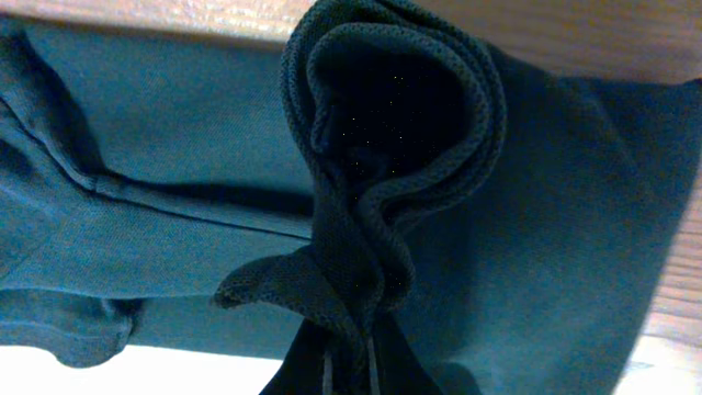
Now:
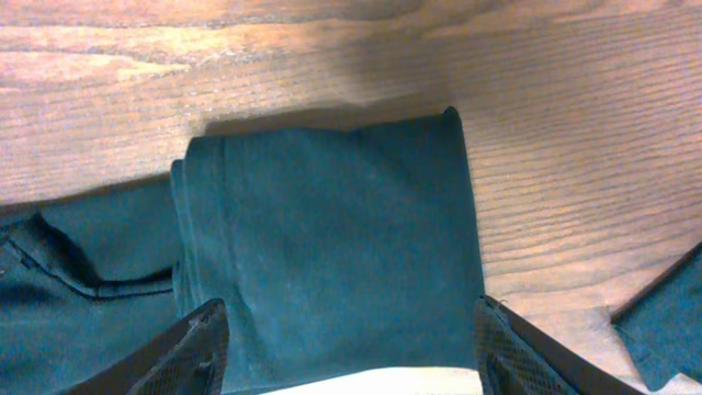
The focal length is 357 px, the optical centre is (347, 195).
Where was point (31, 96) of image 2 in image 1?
out of view
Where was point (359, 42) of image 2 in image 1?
out of view
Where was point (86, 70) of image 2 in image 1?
out of view
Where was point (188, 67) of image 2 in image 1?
out of view
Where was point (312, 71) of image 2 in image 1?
out of view
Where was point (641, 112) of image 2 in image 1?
out of view
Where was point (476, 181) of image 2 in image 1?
[693, 197]
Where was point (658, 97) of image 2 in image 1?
out of view
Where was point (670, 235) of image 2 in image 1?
out of view
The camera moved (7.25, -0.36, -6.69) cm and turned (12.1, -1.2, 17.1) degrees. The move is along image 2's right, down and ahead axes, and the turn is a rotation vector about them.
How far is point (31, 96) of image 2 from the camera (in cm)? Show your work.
In image 1: out of view, so can't triangulate
Depth by eye ≈ 20.6 cm
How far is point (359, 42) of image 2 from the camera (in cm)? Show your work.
In image 1: out of view, so can't triangulate
Depth by eye ≈ 20.6 cm
